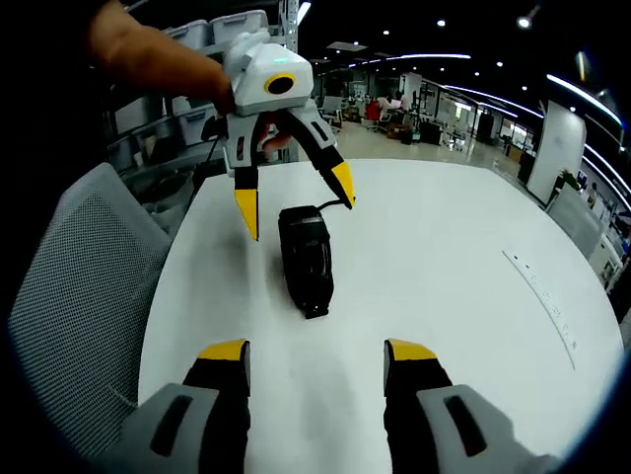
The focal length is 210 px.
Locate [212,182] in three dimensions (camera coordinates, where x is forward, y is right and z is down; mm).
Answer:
(465, -271, -159)

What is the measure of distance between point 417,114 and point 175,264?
484.9 cm

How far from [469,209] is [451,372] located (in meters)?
0.384

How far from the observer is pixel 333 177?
0.201 metres

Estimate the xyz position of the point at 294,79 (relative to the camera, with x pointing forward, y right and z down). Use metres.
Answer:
(0.142, -0.022, -0.146)

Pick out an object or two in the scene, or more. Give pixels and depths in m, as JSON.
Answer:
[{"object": "tape measure", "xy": [305, 259], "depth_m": 0.182}]

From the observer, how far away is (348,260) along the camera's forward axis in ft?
0.876

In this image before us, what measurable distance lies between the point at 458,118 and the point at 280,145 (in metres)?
6.080

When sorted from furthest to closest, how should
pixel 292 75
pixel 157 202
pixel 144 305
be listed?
pixel 157 202
pixel 144 305
pixel 292 75

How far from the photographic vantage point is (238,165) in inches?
7.08

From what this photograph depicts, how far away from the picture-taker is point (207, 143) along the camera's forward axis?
963 mm

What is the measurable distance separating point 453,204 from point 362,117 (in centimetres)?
508.6

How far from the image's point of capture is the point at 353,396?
14.2 centimetres

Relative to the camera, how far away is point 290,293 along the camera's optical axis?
213mm

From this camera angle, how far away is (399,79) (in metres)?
4.076

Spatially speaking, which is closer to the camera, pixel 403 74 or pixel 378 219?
pixel 378 219

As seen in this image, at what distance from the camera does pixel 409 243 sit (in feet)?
0.963

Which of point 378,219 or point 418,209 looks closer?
point 378,219
